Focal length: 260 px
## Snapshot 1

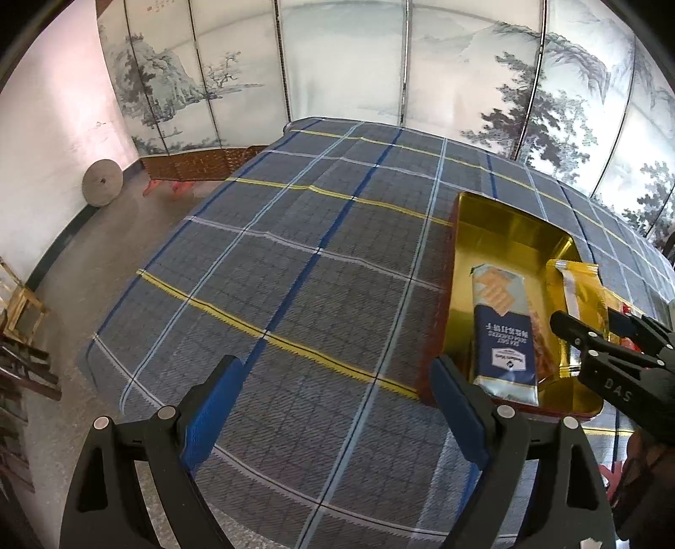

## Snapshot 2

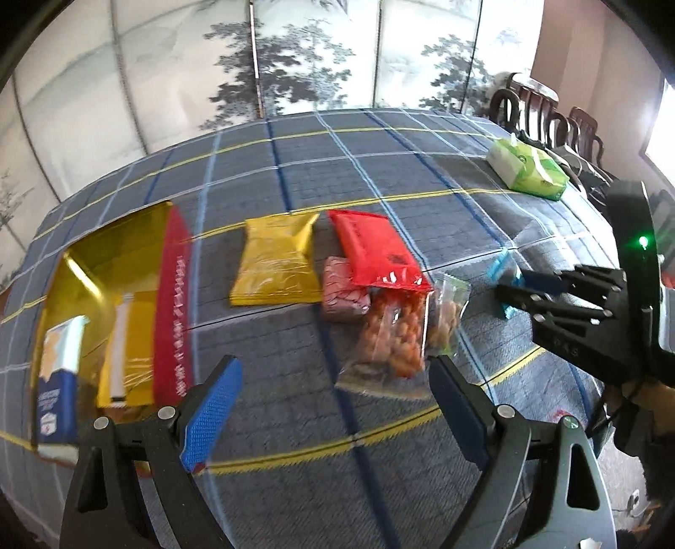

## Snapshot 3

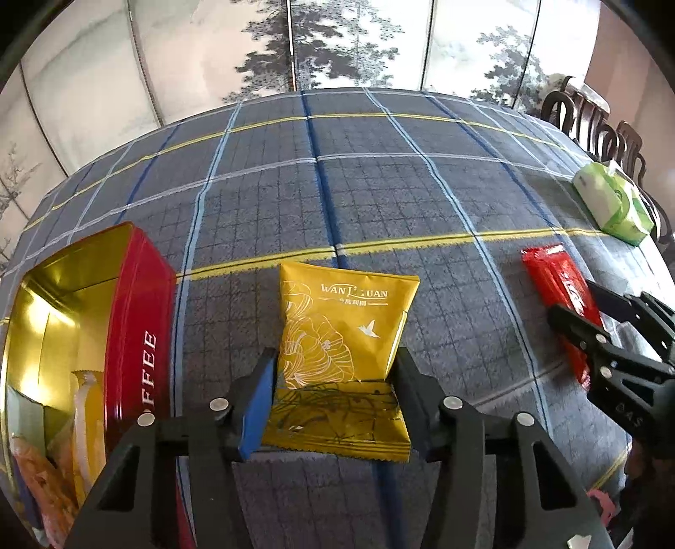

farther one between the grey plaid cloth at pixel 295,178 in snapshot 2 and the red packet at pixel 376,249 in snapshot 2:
The grey plaid cloth
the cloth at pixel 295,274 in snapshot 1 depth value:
26.2 centimetres
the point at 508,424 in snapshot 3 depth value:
6.3 centimetres
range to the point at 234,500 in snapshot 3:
4.1 centimetres
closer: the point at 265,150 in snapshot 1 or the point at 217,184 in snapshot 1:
The point at 265,150 in snapshot 1
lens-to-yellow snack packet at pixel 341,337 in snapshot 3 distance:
10.6 centimetres
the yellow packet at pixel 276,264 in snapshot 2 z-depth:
20.4 centimetres
